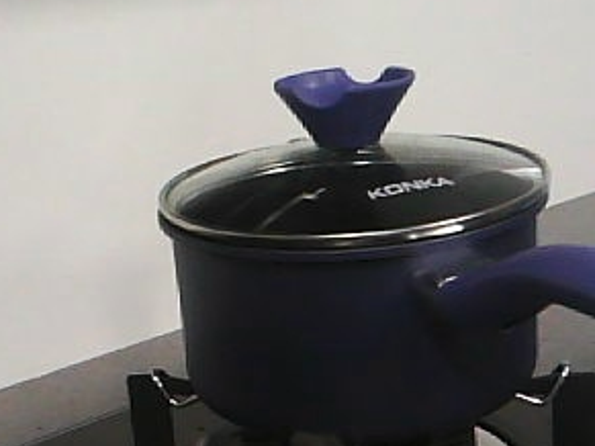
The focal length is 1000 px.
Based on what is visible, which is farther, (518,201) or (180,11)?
(180,11)

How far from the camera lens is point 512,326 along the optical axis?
0.340 meters

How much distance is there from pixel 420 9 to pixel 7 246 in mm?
365

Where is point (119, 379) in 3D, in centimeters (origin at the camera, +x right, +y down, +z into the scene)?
(-11.0, 9.7, 62.1)

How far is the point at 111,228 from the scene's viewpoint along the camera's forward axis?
65.1cm

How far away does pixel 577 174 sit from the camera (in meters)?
0.921

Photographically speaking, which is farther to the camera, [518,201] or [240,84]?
[240,84]

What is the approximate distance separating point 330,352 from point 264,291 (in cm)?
3.2

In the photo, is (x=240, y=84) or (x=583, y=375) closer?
(x=583, y=375)

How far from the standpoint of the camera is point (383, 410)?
365 millimetres

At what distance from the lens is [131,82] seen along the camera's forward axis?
0.641 m

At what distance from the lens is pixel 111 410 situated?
0.580 meters

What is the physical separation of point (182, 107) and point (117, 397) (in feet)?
0.644

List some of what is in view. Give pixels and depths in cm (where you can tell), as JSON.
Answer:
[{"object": "pot", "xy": [334, 334], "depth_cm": 35.5}, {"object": "blue knob", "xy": [346, 107], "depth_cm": 39.7}, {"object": "glass lid", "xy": [350, 193]}]

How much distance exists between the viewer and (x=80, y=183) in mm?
632

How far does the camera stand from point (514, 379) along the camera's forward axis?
0.384 m

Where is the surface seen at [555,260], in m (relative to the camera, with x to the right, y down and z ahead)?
(0.077, 0.011, 0.303)

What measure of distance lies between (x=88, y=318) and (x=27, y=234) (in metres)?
0.073
